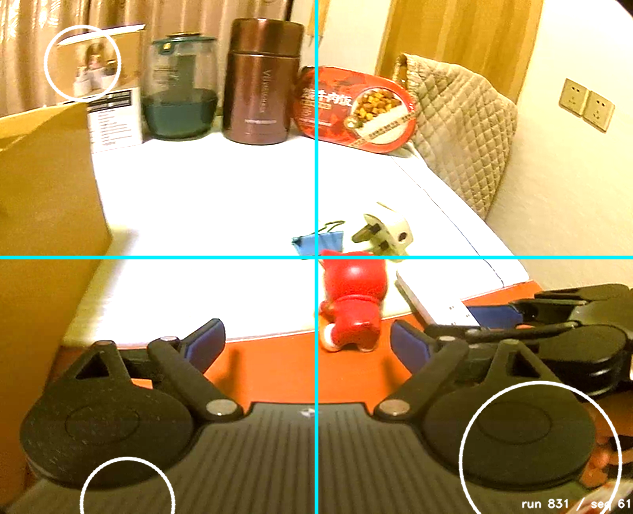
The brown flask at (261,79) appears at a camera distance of 14.2 inches.
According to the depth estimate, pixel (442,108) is 21.0 inches from the camera.
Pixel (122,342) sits 6.3 inches from the camera.
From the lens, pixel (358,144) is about 18.2 inches away.
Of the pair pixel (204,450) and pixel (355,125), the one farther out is pixel (355,125).
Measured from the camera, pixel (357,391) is 6.6 inches away.
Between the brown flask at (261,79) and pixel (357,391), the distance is 15.5 inches.
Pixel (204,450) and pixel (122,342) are 6.1 inches apart.
